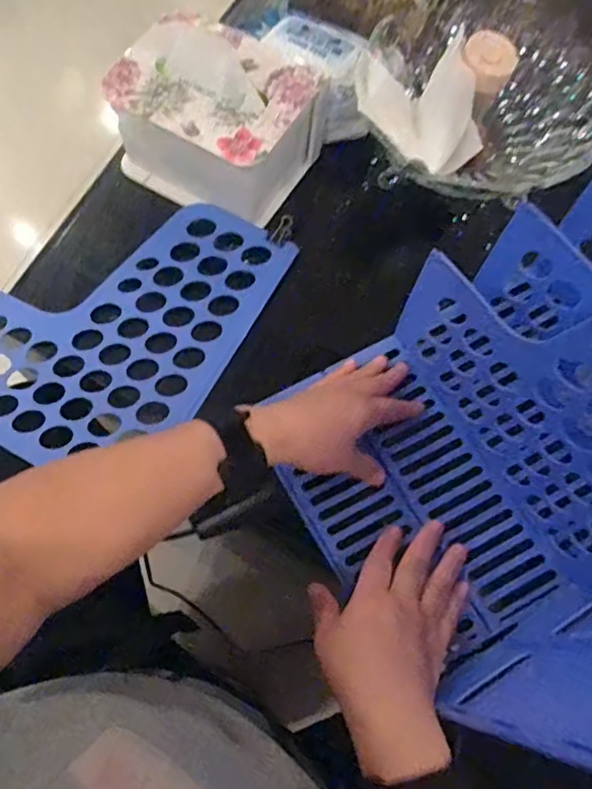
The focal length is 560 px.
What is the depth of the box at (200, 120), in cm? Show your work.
Endpoints: (117, 59), (312, 163)
Actual size ≈ 20.7 cm
Size in pixels = √((312 - 117)² + (163 - 59)²) = 221 px
Depth = focal length × actual size / size in pixels = 560 × 20.7 / 221 = 52.5 cm
